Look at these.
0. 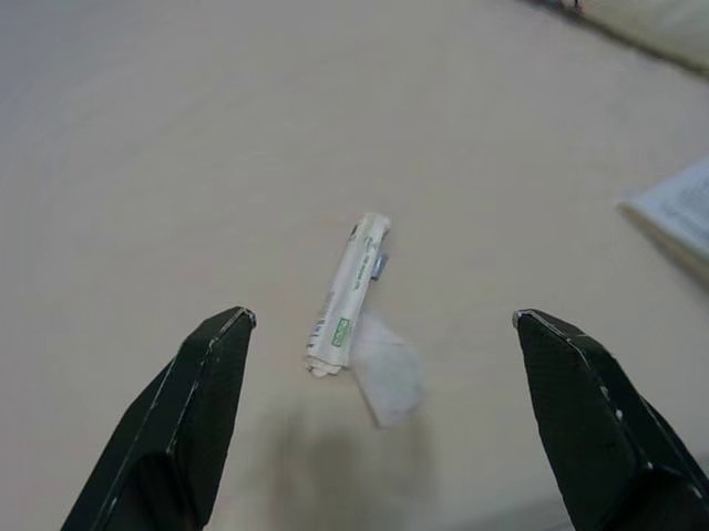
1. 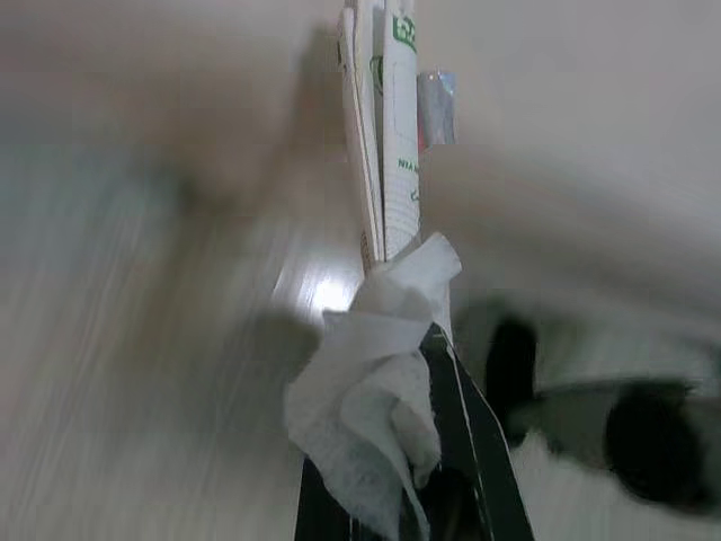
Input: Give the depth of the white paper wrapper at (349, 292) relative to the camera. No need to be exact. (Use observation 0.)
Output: ~0.39 m.
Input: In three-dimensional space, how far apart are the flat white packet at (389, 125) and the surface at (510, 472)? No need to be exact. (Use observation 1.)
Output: ~0.09 m.
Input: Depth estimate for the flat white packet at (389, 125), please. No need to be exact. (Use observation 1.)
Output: ~0.12 m.
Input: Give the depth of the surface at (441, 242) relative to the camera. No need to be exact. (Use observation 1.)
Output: ~0.10 m.
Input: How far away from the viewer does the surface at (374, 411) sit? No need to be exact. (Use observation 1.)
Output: ~0.07 m.
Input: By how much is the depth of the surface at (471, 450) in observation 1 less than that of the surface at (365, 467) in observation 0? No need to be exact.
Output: 0.25 m.
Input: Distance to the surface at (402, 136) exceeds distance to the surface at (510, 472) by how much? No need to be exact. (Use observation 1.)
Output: ~0.06 m.
